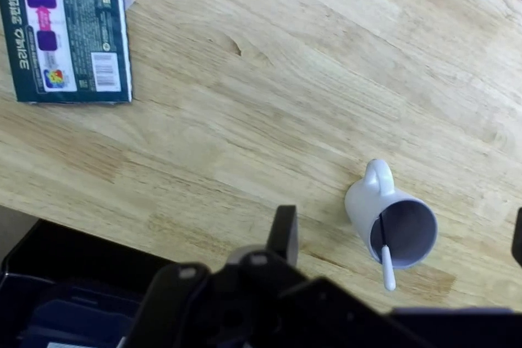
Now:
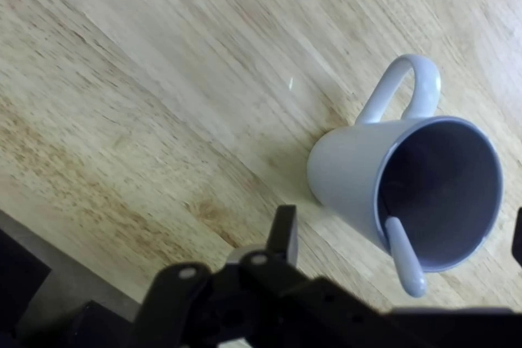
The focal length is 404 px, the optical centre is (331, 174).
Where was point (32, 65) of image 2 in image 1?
[204, 211]
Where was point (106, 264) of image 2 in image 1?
hidden
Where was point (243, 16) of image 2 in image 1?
[286, 147]
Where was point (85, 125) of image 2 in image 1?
[234, 227]
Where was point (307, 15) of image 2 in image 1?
[319, 130]
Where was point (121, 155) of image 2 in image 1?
[253, 235]
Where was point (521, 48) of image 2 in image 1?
[465, 83]
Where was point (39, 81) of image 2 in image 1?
[209, 216]
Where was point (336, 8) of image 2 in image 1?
[335, 119]
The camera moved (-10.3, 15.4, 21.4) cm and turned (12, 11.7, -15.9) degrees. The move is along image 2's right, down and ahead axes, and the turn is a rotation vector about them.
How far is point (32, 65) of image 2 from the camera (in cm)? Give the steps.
Same point in image 1: (204, 211)
Lens distortion: small
Without the rotation = (204, 211) rotated by (-12, -11.7, 15.9) degrees = (81, 252)
Parallax in y = 252 − 65 = 187 px
Pixels from centre = 252 − 174 = 78 px
Depth = (focal length × move down − pixels from centre × move ahead) ÷ parallax = (404 × 15.4 − 78 × 21.4) ÷ 187 = (6221.6 − 1669.2) ÷ 187 = 4552.4 ÷ 187 = 24.3 cm
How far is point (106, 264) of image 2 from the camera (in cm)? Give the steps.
Same point in image 1: hidden, so can't triangulate
Depth ≈ 27.6 cm
